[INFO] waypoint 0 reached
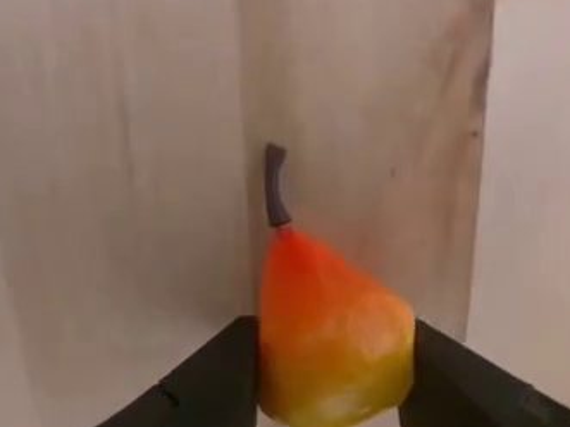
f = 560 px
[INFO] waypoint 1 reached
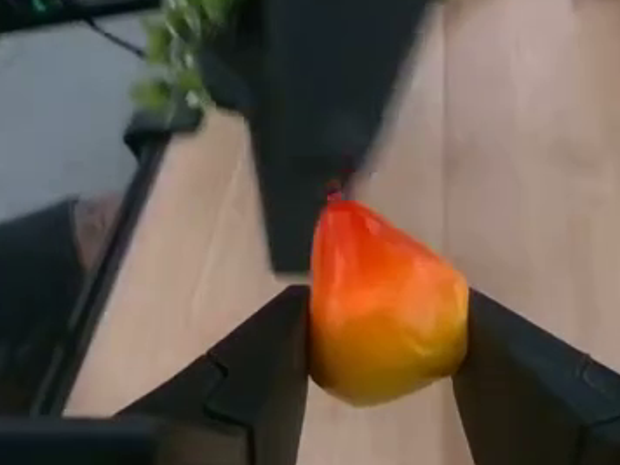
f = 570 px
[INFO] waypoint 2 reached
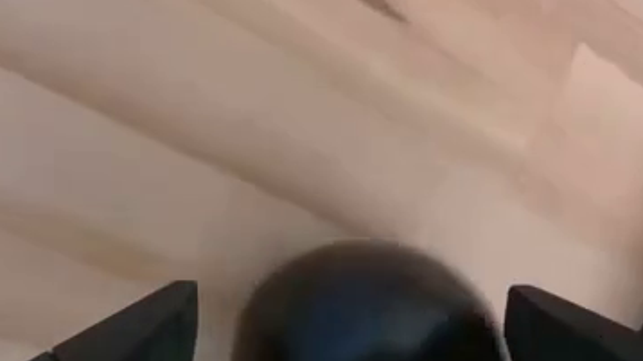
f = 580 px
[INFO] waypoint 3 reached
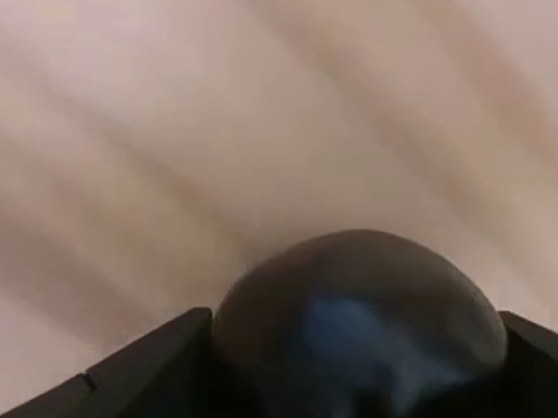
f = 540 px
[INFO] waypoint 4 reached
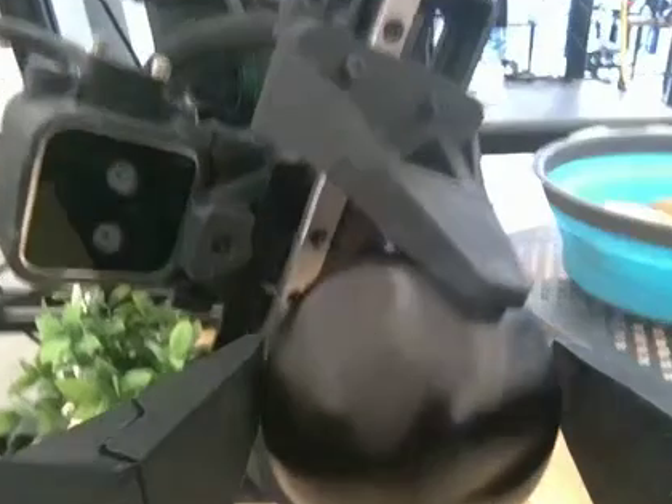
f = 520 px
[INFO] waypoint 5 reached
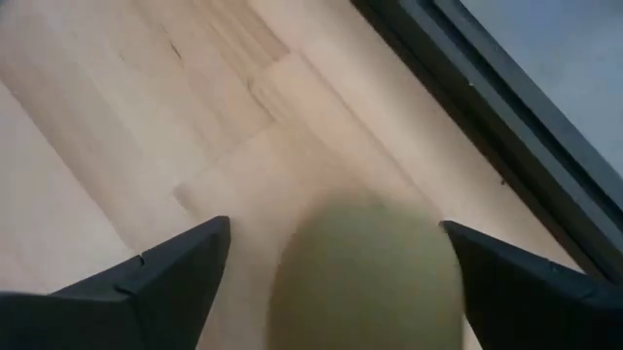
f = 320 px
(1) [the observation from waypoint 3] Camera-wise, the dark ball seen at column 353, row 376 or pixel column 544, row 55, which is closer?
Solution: dark ball seen at column 353, row 376
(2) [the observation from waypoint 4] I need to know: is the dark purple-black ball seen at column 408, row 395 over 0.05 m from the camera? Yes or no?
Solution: yes
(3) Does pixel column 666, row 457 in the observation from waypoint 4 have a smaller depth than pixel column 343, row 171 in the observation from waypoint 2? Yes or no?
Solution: yes
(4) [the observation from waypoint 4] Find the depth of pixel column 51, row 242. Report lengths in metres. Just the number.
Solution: 0.142
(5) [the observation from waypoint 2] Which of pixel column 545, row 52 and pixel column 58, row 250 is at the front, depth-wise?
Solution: pixel column 58, row 250
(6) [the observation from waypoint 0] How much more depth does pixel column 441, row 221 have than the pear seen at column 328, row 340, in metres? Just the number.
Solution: 0.022
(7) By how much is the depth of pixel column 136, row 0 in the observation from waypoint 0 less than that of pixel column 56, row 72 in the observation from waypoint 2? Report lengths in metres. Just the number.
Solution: 0.021
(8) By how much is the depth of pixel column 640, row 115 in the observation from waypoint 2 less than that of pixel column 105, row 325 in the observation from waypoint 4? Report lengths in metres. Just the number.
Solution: 0.208
